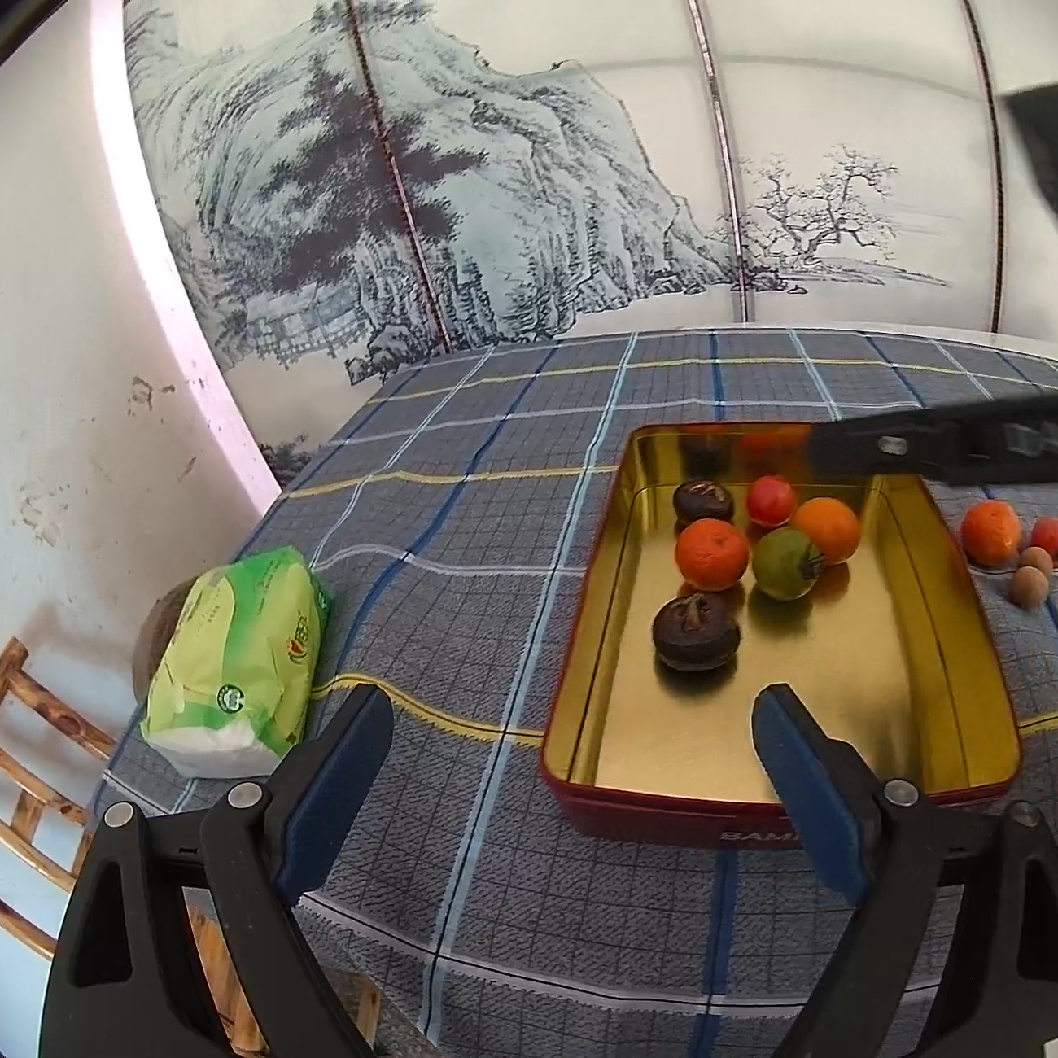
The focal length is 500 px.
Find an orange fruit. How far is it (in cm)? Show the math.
Location: (709, 548)
Endpoints: (675, 549), (748, 561)
Size in pixels = √((748 - 675)² + (561 - 549)²) = 74 px
True size ≈ 3.8 cm
Depth = focal length · true size / size in pixels = 500 · 3.8 / 74 = 25.7 cm
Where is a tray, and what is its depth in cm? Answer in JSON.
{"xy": [646, 754], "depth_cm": 20.1}
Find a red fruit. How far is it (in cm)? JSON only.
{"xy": [772, 497], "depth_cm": 27.5}
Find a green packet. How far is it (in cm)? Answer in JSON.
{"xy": [234, 677], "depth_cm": 21.1}
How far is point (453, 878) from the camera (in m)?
0.17
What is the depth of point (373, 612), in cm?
26.9
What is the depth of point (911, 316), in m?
0.63
